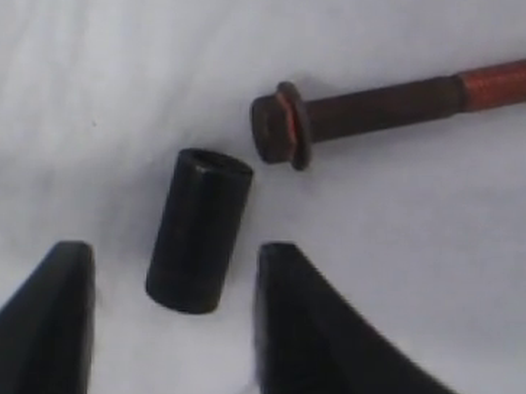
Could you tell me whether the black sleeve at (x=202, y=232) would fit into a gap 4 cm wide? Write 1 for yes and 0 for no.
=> 1
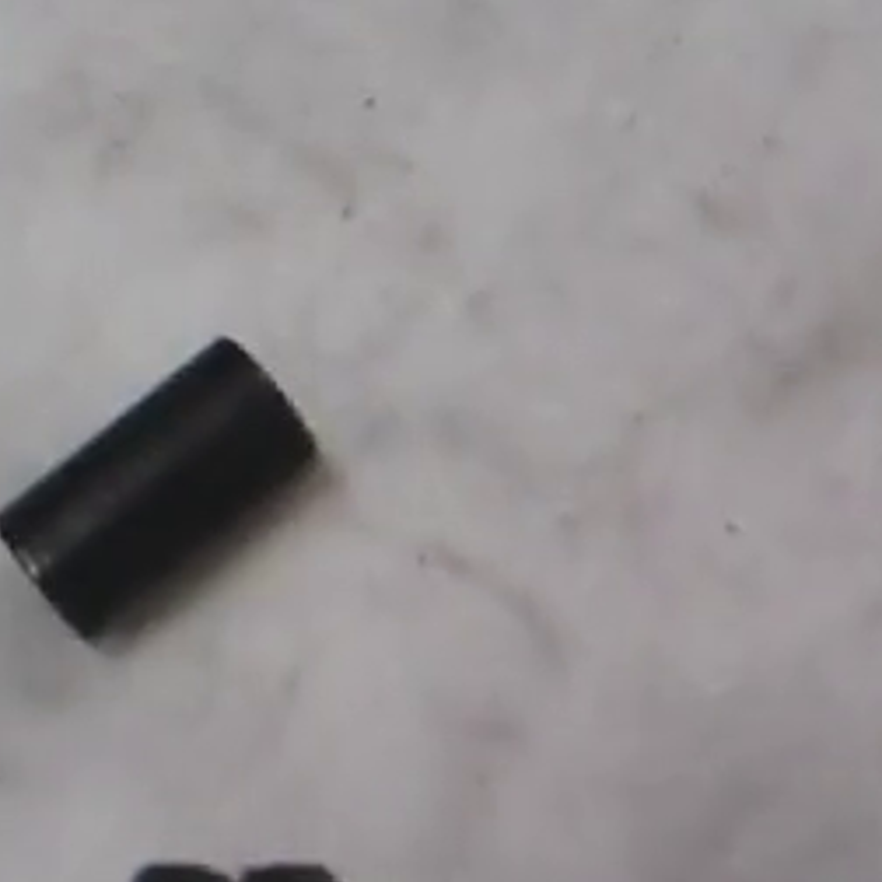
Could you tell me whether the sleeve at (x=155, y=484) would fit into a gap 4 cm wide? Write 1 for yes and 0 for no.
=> 1
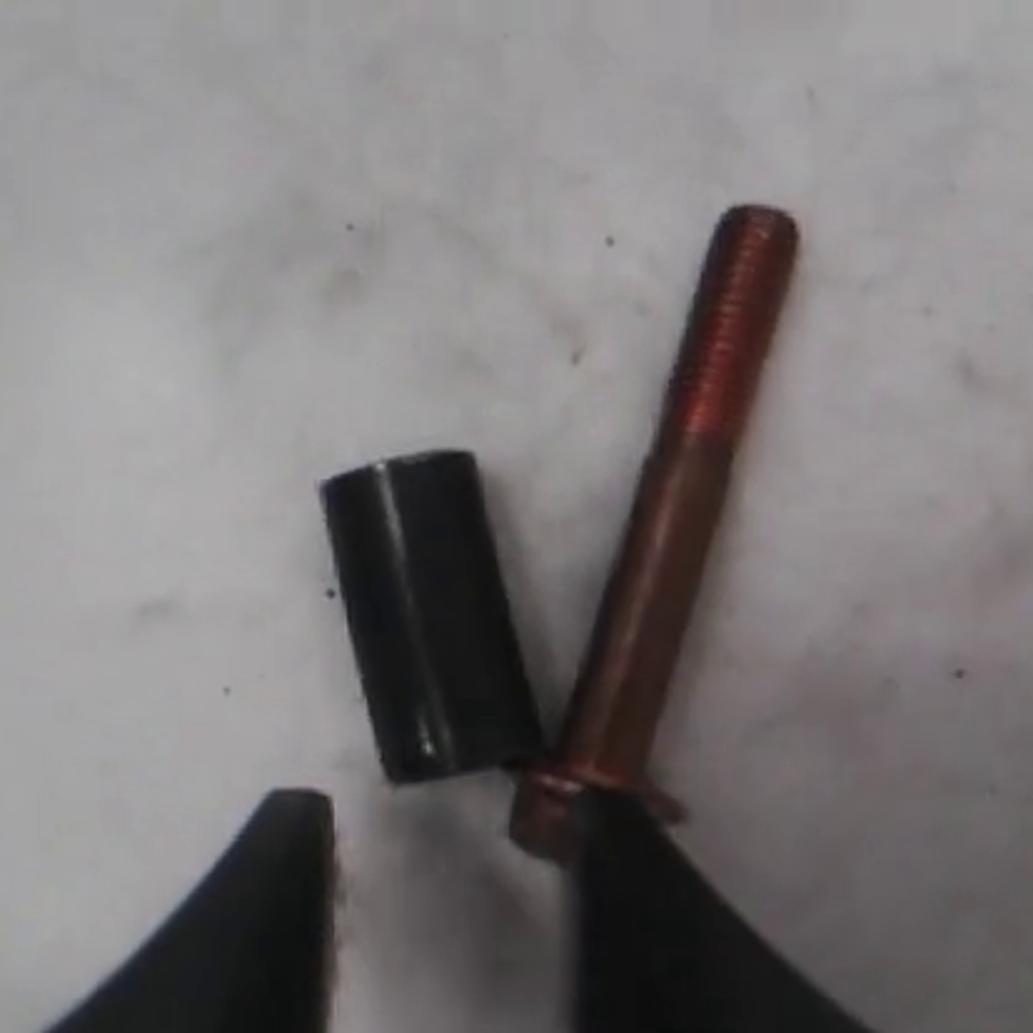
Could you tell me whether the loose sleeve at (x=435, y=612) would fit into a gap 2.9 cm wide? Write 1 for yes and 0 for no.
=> 1
